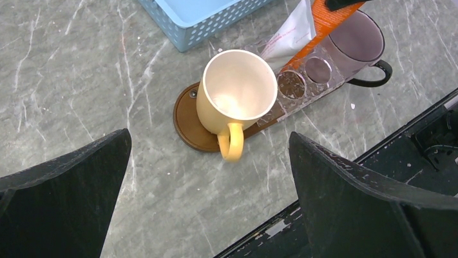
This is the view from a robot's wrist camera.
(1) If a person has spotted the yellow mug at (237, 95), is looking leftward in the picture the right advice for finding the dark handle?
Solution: No.
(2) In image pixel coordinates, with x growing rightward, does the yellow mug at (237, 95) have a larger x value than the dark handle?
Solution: No.
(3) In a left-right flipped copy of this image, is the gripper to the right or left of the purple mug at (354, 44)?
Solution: Right.
